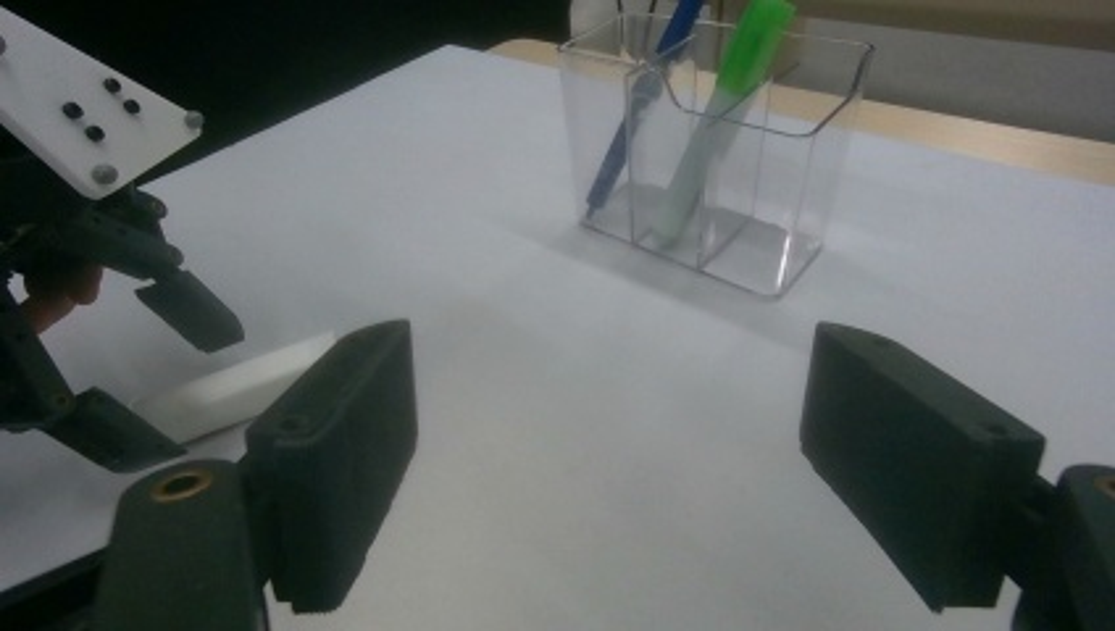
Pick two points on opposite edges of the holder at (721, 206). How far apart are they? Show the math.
True span ~ 13.3 cm
Edge pixels: (565, 104), (838, 175)
Span in the image = sqrt((838 - 565)**2 + (175 - 104)**2) = 282 px
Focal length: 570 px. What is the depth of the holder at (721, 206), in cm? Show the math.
Depth = focal length * true span / span in the image = 570 * 13.3 / 282 = 26.9 cm
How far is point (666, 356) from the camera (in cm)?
25.9
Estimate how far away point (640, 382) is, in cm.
25.0
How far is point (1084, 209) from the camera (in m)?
0.302
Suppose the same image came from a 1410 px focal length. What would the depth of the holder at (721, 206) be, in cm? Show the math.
Depth = focal length * true span / span in the image = 1410 * 13.3 / 282 = 66.5 cm
